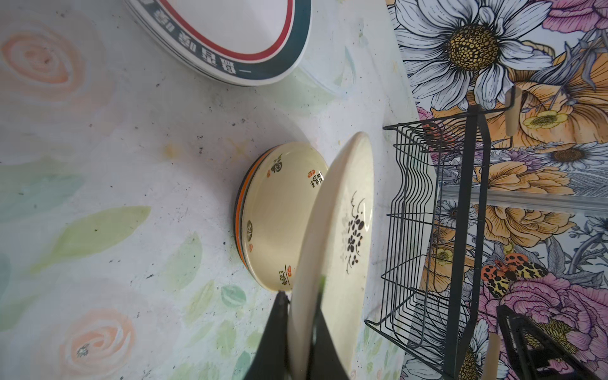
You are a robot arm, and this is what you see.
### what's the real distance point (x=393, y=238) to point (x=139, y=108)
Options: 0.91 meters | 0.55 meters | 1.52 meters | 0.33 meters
0.55 meters

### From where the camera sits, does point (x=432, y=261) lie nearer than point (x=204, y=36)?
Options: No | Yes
No

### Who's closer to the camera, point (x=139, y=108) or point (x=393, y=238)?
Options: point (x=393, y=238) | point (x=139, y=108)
point (x=139, y=108)

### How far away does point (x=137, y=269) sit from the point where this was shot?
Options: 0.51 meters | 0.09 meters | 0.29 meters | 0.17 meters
0.17 meters

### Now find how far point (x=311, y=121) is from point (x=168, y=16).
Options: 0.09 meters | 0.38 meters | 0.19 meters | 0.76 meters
0.19 meters

